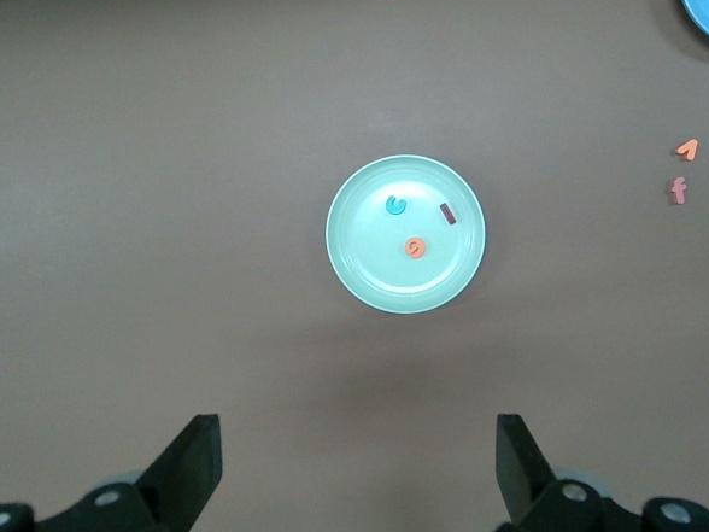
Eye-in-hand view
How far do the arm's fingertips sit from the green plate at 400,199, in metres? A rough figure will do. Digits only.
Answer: 0.45
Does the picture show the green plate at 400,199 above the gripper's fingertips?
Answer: yes
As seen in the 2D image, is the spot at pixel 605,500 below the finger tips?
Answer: yes
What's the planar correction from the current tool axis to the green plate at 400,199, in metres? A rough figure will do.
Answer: right by 0.02, then up by 0.09
